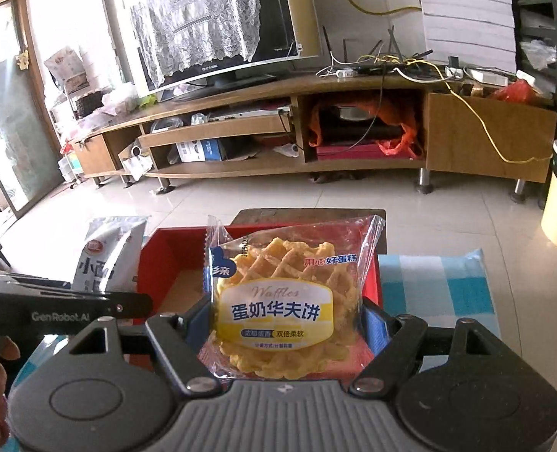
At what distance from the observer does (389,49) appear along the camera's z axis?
847 mm

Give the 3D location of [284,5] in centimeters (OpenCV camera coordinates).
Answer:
(1.7, -76.4, 76.9)

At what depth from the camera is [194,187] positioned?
48.91 inches

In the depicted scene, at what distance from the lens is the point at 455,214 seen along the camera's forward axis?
2.489ft

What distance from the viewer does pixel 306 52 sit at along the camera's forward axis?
2.832 feet

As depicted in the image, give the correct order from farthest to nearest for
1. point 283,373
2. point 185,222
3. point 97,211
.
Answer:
point 97,211, point 185,222, point 283,373

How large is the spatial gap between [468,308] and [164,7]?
4.481 ft

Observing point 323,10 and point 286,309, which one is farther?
point 323,10

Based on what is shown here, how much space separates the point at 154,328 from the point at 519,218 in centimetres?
101.0

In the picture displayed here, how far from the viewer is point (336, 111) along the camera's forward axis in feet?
2.84

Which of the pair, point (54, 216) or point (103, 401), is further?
point (54, 216)

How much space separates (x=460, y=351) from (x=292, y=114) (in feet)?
2.82

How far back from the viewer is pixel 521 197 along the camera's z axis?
2.361 feet

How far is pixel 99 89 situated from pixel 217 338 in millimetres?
1945

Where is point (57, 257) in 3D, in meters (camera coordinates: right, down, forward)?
(-1.060, 0.141, 1.056)

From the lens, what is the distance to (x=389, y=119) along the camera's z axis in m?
0.79

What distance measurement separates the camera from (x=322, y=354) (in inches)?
4.42
